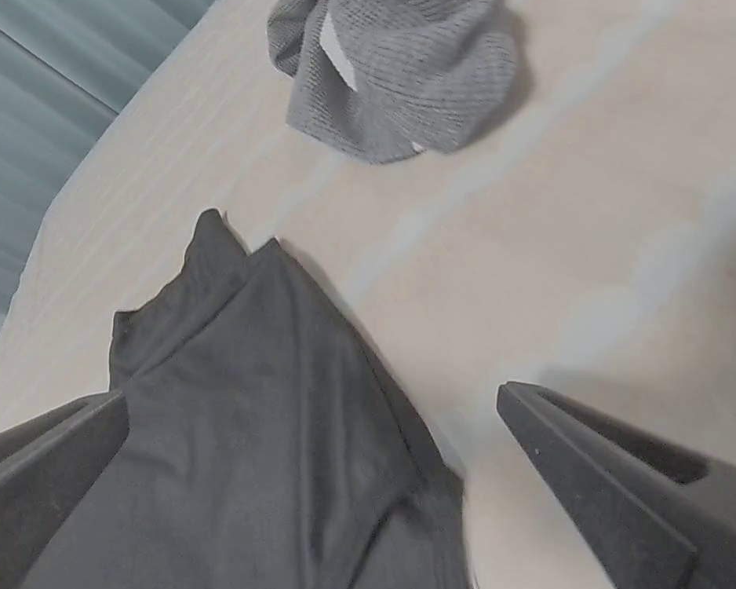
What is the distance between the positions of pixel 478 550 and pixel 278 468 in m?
0.078

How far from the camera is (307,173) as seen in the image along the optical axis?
224 millimetres

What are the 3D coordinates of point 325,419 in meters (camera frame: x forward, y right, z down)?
(0.146, -0.014, 0.045)

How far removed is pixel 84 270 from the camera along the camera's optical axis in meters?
0.445

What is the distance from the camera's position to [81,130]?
1.203 metres

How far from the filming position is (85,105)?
1132 millimetres

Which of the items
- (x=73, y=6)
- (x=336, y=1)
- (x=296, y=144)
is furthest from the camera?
(x=73, y=6)

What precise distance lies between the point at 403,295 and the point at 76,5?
4.782 ft

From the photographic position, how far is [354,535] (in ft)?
0.416

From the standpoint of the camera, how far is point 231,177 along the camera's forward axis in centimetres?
28.2

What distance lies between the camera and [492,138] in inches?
6.15

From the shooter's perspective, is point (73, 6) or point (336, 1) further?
point (73, 6)

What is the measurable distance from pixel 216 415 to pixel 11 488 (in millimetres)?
137

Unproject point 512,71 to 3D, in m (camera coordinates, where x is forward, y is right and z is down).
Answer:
(0.136, 0.058, -0.080)

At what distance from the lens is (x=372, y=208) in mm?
183

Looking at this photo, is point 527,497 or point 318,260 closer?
point 527,497

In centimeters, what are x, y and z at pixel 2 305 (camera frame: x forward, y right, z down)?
(181.9, -208.8, 18.9)

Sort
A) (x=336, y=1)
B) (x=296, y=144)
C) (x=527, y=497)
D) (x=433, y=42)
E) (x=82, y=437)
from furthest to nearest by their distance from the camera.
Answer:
(x=296, y=144)
(x=336, y=1)
(x=433, y=42)
(x=527, y=497)
(x=82, y=437)

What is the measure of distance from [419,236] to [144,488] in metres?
0.193

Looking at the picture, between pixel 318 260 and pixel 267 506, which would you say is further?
pixel 318 260

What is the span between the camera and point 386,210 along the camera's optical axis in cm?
17.7

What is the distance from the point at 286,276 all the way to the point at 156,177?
324mm

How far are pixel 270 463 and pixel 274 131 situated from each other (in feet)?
0.709
